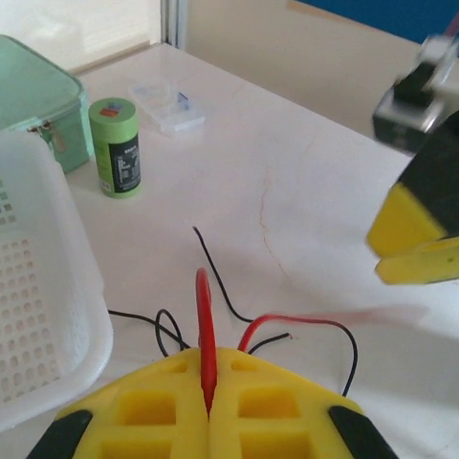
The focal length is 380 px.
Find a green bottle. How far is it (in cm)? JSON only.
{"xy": [113, 120], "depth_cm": 37.7}
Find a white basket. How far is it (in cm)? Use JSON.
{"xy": [5, 332], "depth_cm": 32.5}
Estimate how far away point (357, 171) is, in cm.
52.5
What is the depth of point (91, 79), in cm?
62.8
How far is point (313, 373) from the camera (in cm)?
33.1
